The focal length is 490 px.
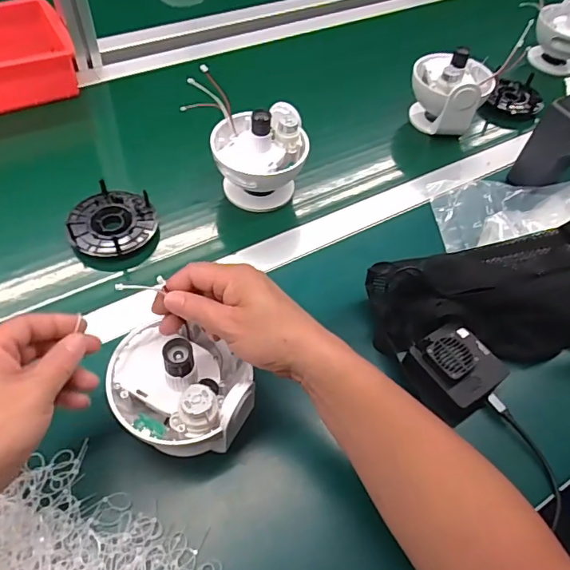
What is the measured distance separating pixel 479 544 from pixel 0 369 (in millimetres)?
337

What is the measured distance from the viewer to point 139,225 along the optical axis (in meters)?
0.570

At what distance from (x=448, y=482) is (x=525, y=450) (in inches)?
6.55

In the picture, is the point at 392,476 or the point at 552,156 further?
the point at 552,156

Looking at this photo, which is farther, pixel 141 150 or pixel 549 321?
pixel 141 150

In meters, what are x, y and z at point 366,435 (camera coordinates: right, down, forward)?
(0.061, 0.112, 0.361)

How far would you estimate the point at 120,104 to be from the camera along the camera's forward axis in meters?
0.823

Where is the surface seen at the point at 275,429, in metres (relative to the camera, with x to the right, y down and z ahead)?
(-0.010, 0.148, 0.495)

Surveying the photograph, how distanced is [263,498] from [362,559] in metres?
0.096

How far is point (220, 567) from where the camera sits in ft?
1.277

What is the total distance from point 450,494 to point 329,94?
2.527ft

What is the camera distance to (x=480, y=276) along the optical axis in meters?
0.505

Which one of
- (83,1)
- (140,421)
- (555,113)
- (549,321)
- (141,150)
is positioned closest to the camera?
(140,421)

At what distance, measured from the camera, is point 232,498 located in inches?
16.70

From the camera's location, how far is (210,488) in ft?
1.408

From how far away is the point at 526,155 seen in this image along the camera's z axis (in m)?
0.622

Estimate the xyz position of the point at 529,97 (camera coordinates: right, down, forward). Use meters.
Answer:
(0.378, -0.289, 0.750)

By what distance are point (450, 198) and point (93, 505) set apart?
20.56 inches

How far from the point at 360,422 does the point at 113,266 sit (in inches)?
13.65

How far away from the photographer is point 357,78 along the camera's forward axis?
0.893 m

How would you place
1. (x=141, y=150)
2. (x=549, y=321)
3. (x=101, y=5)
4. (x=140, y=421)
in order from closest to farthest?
(x=140, y=421) → (x=549, y=321) → (x=141, y=150) → (x=101, y=5)

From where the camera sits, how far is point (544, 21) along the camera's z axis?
80.7 cm

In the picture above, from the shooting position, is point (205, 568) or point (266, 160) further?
point (266, 160)
